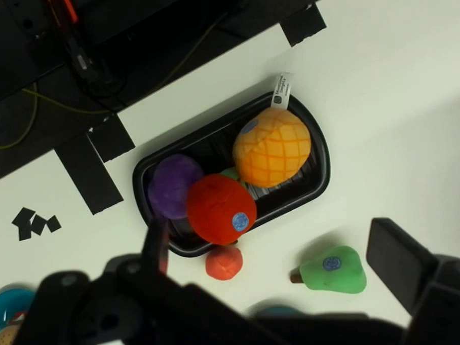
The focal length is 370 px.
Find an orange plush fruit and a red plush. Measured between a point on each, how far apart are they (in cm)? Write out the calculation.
Orange plush fruit: at (272, 146), depth ≈ 41.7 cm
Red plush: at (220, 204), depth ≈ 40.3 cm
Offset in the image plane ≈ 8.7 cm
Depth offset = 41.7 − 40.3 = 1.4 cm
Total distance = √(offset in the image plane² + depth offset²) = √(8.7² + 1.4²) = 8.8 cm
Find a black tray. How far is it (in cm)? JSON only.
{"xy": [206, 145], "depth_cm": 48.7}
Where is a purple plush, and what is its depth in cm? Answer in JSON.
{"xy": [178, 173], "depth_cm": 45.2}
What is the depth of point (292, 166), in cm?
42.9
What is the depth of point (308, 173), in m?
0.501
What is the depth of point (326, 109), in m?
0.493
